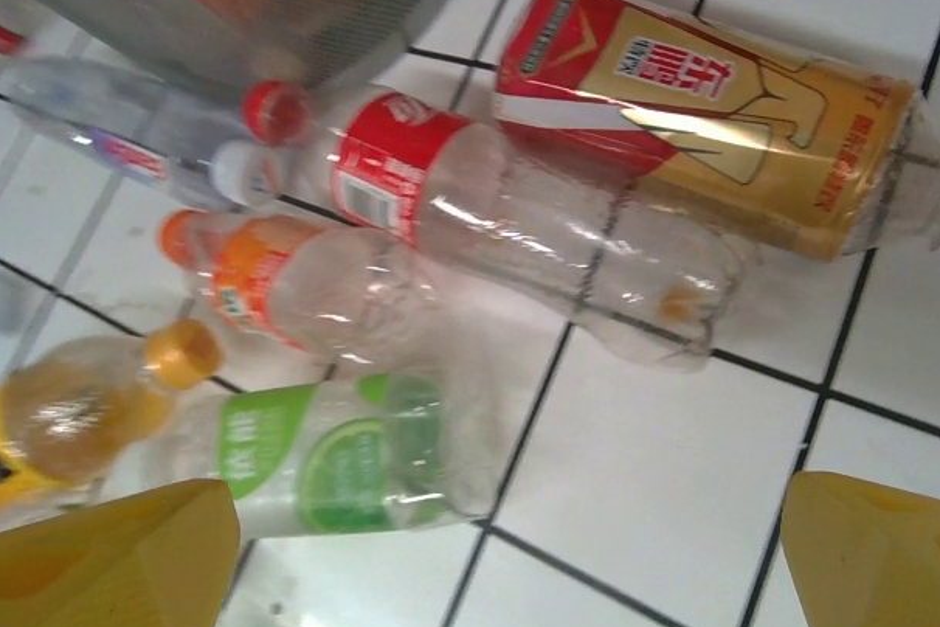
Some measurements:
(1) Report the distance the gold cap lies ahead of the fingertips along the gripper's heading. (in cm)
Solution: 15.7 cm
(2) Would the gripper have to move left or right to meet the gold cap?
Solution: Left
